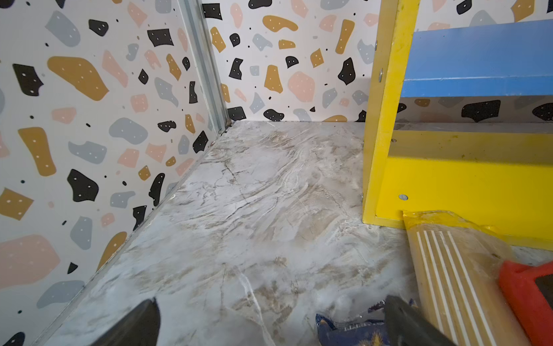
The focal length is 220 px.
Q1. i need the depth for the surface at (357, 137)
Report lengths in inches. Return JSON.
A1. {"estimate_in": 16}

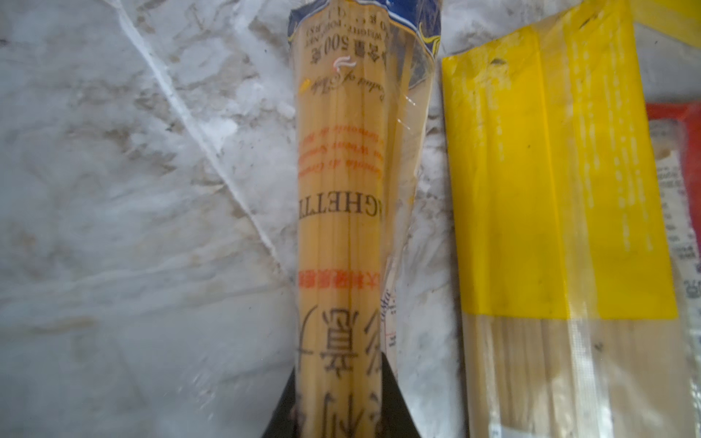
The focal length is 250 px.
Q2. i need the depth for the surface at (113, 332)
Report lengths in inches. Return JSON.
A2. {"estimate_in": 5}

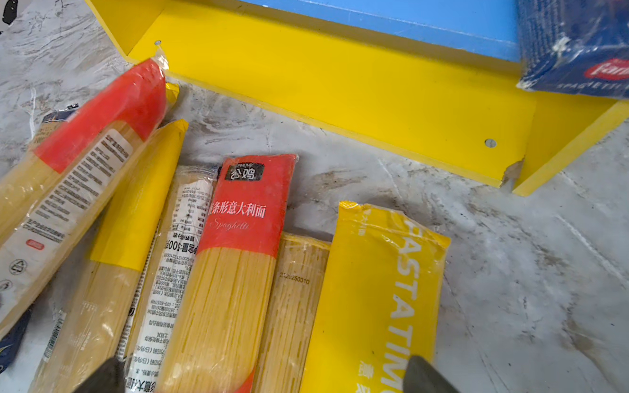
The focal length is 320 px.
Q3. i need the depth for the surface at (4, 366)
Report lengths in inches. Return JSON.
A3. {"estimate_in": 10}

